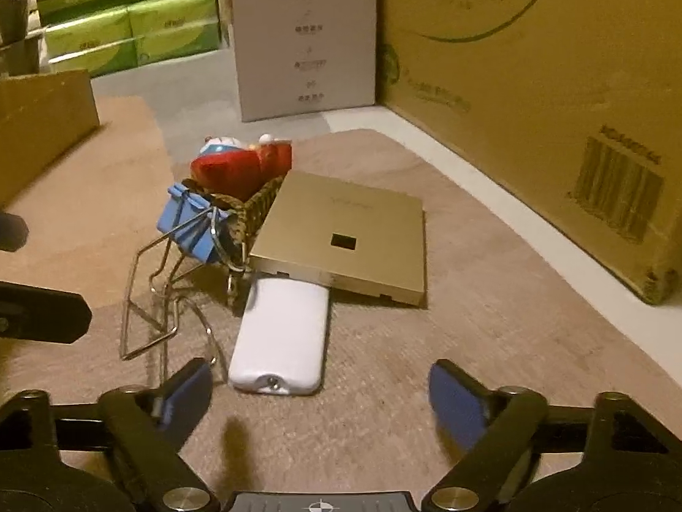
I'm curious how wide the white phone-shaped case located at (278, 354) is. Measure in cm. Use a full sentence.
The width of the white phone-shaped case located at (278, 354) is 3.9 cm.
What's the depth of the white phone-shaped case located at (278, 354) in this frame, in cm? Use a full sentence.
The depth of the white phone-shaped case located at (278, 354) is 19.2 cm.
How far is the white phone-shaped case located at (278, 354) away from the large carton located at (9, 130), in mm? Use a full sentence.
From the white phone-shaped case located at (278, 354) to the large carton located at (9, 130) it is 306 mm.
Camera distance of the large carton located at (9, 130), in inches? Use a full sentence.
In camera coordinates, the large carton located at (9, 130) has a depth of 12.1 in.
